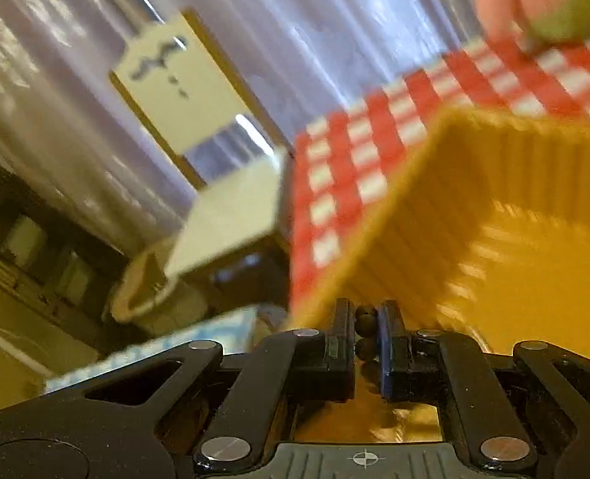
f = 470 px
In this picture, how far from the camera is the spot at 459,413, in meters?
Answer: 0.06 metres.
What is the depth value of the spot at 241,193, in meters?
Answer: 1.43 metres.
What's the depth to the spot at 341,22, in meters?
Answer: 1.32 metres.
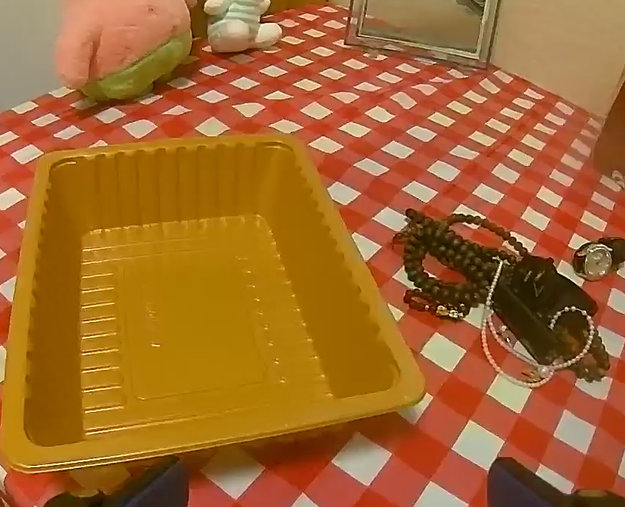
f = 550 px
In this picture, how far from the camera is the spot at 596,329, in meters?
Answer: 0.41 metres.
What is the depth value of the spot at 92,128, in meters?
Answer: 0.56 metres.
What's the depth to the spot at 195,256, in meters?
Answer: 0.42 metres.
